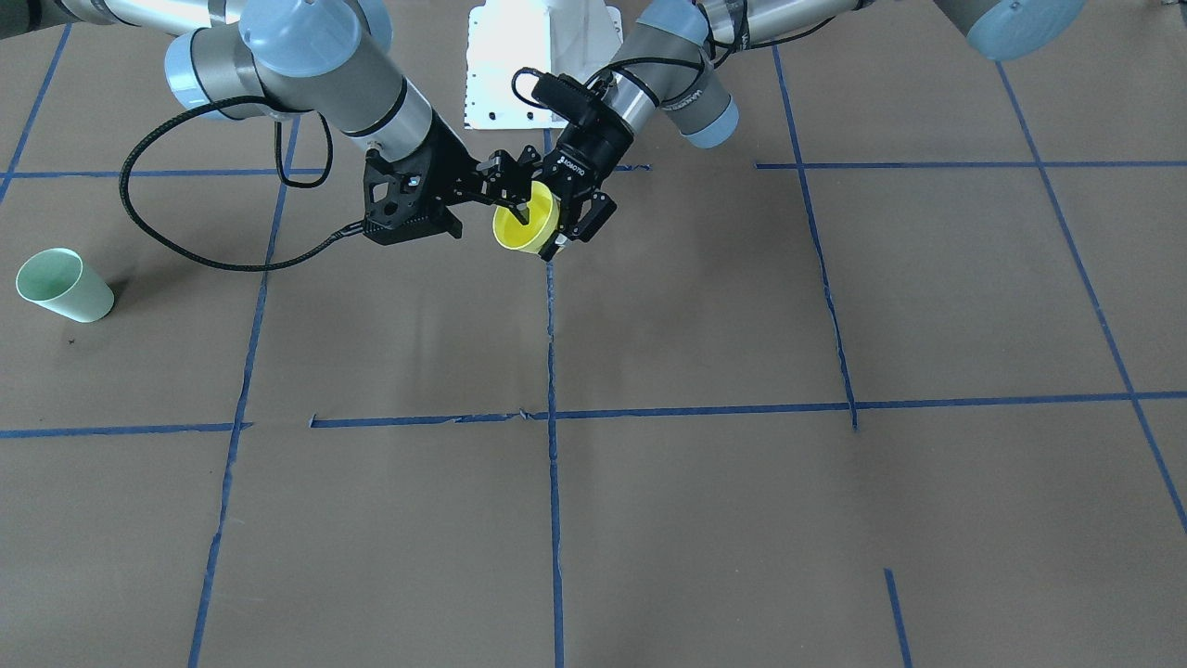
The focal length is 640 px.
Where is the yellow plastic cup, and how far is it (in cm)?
(542, 203), 76.8 cm
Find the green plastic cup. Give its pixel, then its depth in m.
(56, 278), 0.832 m
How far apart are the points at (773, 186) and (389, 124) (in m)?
0.651
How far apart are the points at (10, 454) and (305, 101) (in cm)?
64.3
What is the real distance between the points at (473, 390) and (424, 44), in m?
0.628
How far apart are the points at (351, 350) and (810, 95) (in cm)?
83.9
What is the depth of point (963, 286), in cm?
94.7
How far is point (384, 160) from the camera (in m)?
0.566
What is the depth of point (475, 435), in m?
0.819
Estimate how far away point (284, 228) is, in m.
0.927
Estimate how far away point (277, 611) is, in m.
0.729
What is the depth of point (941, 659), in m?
0.735
